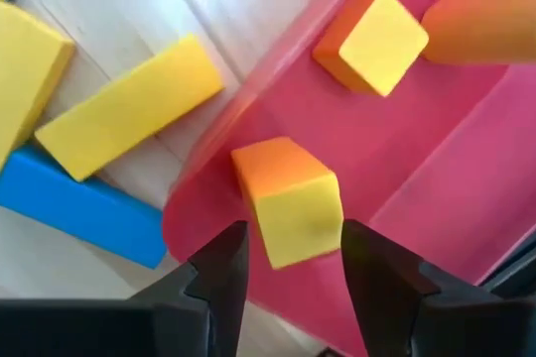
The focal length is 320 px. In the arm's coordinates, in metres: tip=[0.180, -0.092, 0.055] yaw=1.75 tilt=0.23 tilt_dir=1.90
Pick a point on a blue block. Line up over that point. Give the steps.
Blue block: pixel (84, 208)
Where the gripper would land: (291, 231)
Gap right in the image ≈ -0.079 m
Gap up in the image ≈ -0.004 m
Image right, in the arm's axes = (cos(yaw), sin(yaw)) = (cos(1.75), sin(1.75)) = (-0.178, 0.984)
Image up, in the arm's axes = (-sin(yaw), cos(yaw)) = (-0.984, -0.178)
Move = gap right × image right + gap up × image up = -0.079 × (-0.178, 0.984) + (-0.004) × (-0.984, -0.178) = (0.018, -0.077) m
Goal = tip + move = (0.180, -0.092) + (0.018, -0.077) = (0.198, -0.169) m
Distance to move = √(0.018² + (-0.077)²) = 0.079 m
Lined up already (within 0.02 m)? 0.079 ≥ 0.02, so no
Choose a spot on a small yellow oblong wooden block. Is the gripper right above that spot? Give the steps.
Small yellow oblong wooden block: pixel (290, 184)
Where the gripper would land: (291, 231)
Gap right in the image ≈ -0.001 m
Gap up in the image ≈ 0.017 m
Image right, in the arm's axes = (cos(yaw), sin(yaw)) = (cos(1.75), sin(1.75)) = (-0.178, 0.984)
Image up, in the arm's axes = (-sin(yaw), cos(yaw)) = (-0.984, -0.178)
Move = gap right × image right + gap up × image up = -0.001 × (-0.178, 0.984) + 0.017 × (-0.984, -0.178) = (-0.017, -0.004) m
Goal = tip + move = (0.180, -0.092) + (-0.017, -0.004) = (0.163, -0.096) m
Distance to move = √((-0.017)² + (-0.004)²) = 0.017 m
Lined up (within 0.02 m)? 0.017 < 0.02, so yes
